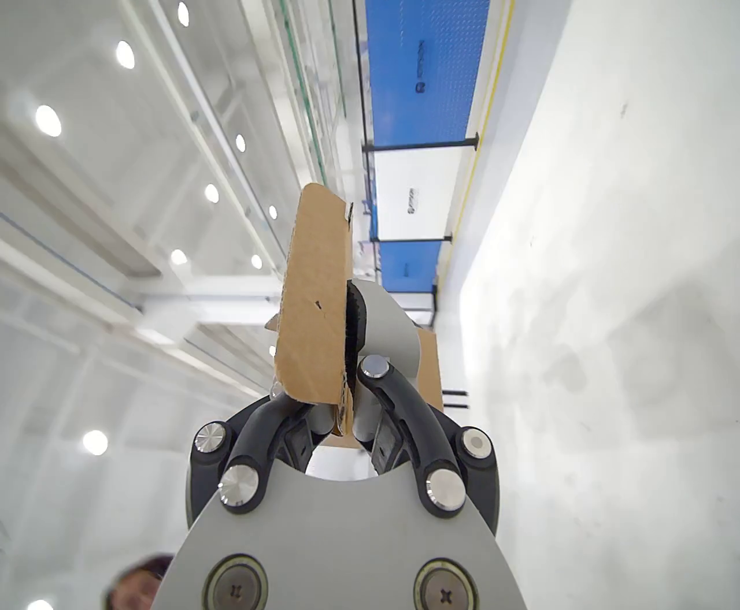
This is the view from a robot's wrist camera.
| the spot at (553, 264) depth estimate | 30.7 cm. |
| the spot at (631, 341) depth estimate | 19.6 cm. |
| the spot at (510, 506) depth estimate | 40.4 cm. |
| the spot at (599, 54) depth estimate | 21.3 cm. |
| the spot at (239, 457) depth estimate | 6.4 cm. |
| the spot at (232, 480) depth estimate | 5.9 cm. |
